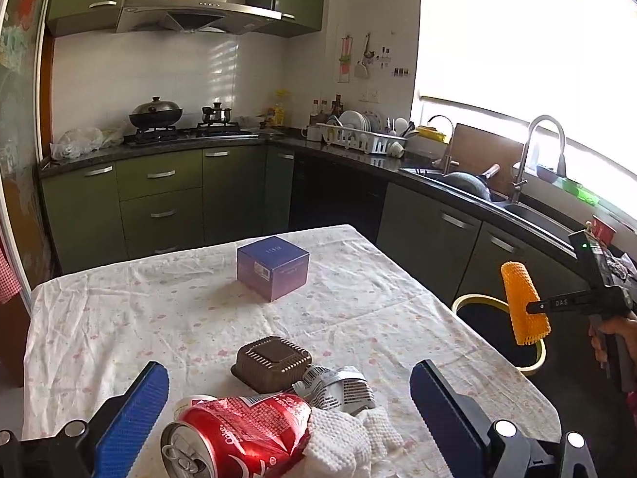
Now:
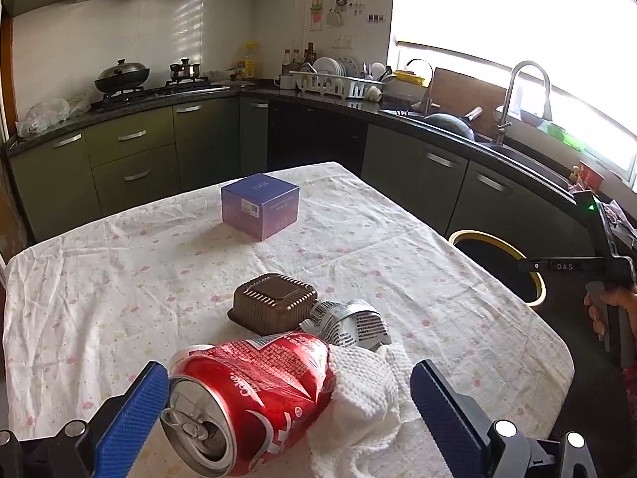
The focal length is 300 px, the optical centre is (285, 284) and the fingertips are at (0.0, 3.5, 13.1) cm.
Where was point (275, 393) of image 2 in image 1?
[256, 444]
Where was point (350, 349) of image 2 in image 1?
[330, 412]
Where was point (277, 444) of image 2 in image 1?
out of view
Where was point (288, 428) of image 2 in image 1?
[262, 472]
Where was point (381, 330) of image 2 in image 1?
[366, 396]
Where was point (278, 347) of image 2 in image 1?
[266, 405]
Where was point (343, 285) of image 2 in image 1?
[340, 350]
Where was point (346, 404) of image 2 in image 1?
[315, 459]
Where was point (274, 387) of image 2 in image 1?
[256, 439]
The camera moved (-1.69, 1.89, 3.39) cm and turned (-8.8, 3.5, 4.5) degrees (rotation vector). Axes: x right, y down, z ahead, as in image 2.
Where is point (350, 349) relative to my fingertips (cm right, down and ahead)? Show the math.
In image 1: (330, 412)
Lens distortion: too large to triangulate
Estimated depth ≈ 20.4 cm
Right of the camera ≈ 4.6 cm
Down from the camera ≈ 4.5 cm
Offset = (right, down, depth) - fingertips = (4.6, 4.5, 20.4) - (0.0, 3.5, 13.1) = (4.6, 1.0, 7.3) cm
Would closing now pinch that exact spot? no
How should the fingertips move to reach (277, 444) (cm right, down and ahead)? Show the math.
In image 1: out of view, so can't triangulate
Estimated depth ≈ 12.8 cm
Right of the camera ≈ -0.4 cm
Down from the camera ≈ 7.6 cm
Offset = (right, down, depth) - fingertips = (-0.4, 7.6, 12.8) - (0.0, 3.5, 13.1) = (-0.4, 4.1, -0.3) cm
Would closing now pinch that exact spot? no
